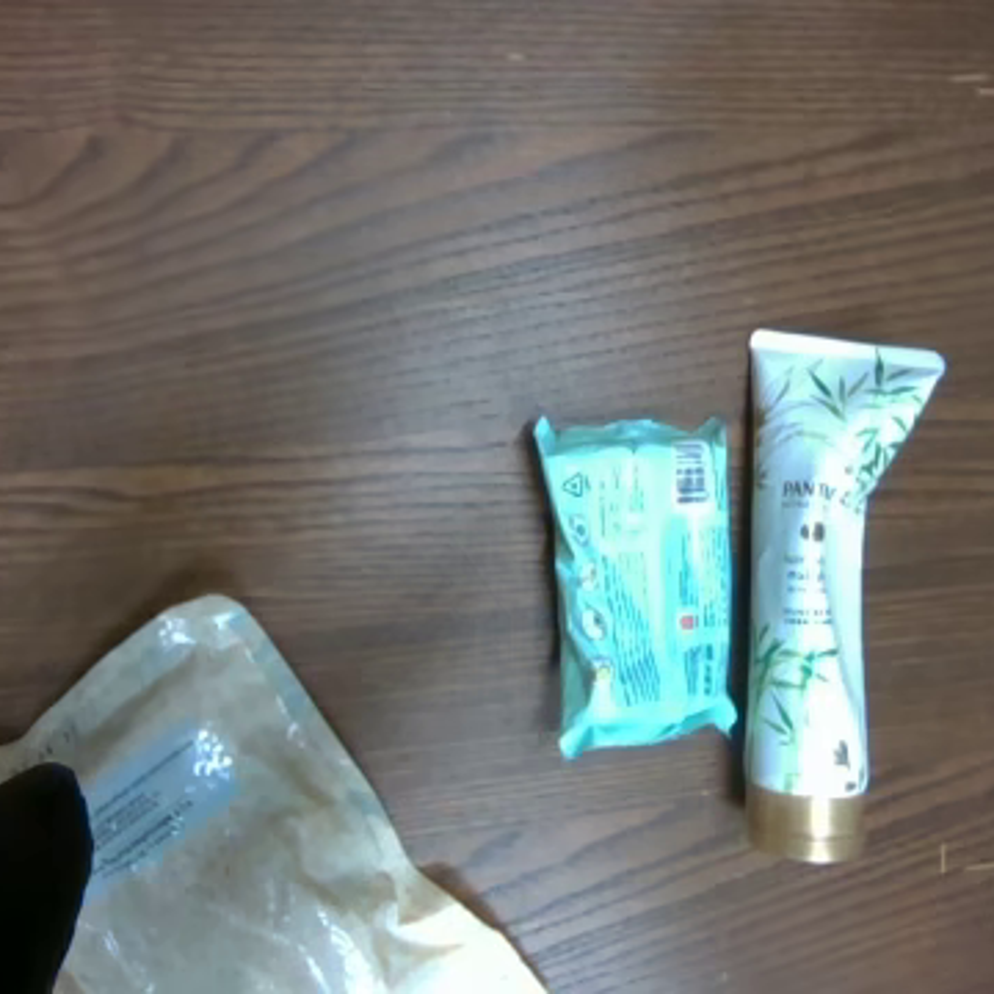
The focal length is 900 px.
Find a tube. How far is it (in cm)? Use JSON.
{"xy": [843, 390], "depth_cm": 35.9}
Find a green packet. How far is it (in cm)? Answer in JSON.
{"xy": [633, 470], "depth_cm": 34.6}
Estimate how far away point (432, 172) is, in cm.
35.3
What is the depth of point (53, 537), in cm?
32.8
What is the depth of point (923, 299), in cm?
39.9
